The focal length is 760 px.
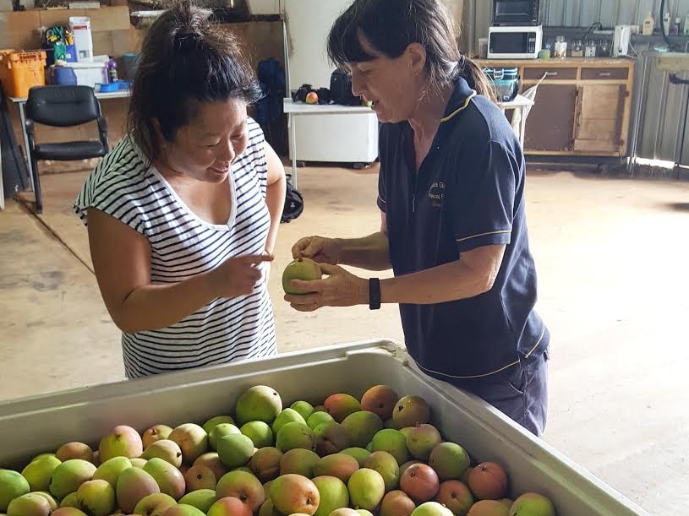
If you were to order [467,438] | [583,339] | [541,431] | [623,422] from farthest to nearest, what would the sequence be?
[583,339]
[623,422]
[541,431]
[467,438]

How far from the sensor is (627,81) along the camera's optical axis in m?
6.55

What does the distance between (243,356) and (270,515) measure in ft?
1.56

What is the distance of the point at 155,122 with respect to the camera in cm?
134

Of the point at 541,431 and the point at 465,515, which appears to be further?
the point at 541,431

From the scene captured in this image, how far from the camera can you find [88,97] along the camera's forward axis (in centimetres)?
592

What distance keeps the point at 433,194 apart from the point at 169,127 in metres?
0.47

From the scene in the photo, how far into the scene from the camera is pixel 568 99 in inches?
265

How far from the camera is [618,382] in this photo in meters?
3.16

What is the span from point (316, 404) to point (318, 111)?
14.2 feet

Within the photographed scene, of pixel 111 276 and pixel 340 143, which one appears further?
pixel 340 143

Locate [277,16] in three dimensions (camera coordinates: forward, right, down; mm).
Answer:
(7457, -658, -2380)

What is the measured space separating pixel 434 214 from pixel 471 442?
0.40m

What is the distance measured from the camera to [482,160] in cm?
124

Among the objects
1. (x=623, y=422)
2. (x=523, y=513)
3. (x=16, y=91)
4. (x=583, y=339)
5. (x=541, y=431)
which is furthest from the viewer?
(x=16, y=91)

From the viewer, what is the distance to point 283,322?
12.3 feet

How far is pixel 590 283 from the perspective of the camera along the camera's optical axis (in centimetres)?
422

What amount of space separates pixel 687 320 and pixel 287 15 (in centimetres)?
457

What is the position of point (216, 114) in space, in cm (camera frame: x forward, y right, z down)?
(130, -22, -25)

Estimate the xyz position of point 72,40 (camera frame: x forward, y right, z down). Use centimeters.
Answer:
(643, -231, -185)

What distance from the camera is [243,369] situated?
144 centimetres

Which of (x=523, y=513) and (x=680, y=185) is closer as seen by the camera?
(x=523, y=513)

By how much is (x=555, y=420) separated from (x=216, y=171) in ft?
6.50
